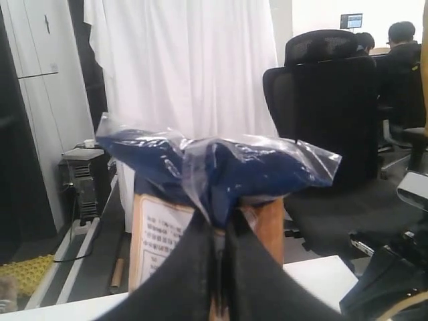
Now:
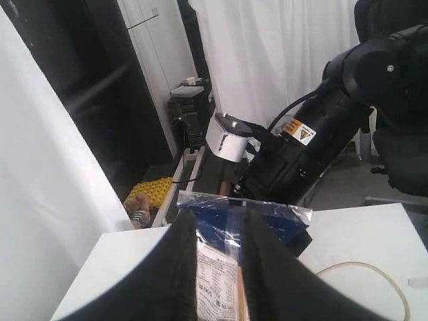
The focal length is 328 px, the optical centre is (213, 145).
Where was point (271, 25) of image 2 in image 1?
[181, 91]
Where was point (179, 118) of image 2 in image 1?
[70, 183]
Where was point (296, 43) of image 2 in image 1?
[205, 111]
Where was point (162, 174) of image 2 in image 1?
[41, 251]
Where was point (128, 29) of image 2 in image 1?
[19, 78]
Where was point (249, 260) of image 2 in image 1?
on the gripper
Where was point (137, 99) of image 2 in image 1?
[19, 159]
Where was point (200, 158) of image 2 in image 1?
[93, 232]
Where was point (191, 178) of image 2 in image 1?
[79, 256]
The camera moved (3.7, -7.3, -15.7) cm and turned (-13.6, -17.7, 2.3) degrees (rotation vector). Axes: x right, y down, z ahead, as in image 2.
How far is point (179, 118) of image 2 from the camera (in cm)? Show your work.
In image 1: (70, 183)
Lens distortion: small
With the camera's turn undone = (70, 183) rotated by (13.6, 17.7, -2.3) degrees = (180, 108)
Shift in y = 108 - 118 = -10 px
Pixels from centre = 108 - 145 = -37 px
Depth = (focal length · move down - pixels from centre · move ahead) / shift = (328 · (-7.3) - (-37) · (-15.7)) / (-10) = (-2394.4 - 580.9) / (-10) = -2975.3 / (-10) = 297.5 cm
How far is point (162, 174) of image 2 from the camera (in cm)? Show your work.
In image 1: (41, 251)
Lens distortion: small
With the camera's turn undone = (41, 251) rotated by (13.6, 17.7, -2.3) degrees = (162, 167)
Shift in y = 167 - 174 = -7 px, too small to triangulate
Estimated depth ≈ 286.9 cm
